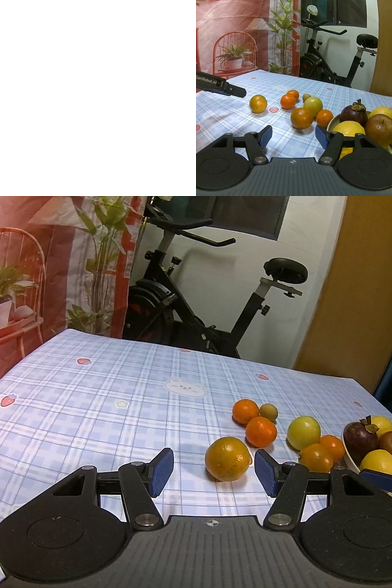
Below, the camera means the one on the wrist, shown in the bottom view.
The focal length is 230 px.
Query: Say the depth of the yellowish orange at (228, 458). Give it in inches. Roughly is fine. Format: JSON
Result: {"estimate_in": 8}
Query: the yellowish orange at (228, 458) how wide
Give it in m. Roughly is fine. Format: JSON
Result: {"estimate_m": 0.04}
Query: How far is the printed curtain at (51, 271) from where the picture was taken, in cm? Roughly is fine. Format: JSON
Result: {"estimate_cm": 55}
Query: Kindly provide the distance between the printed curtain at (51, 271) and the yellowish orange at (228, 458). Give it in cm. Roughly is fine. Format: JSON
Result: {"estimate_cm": 85}
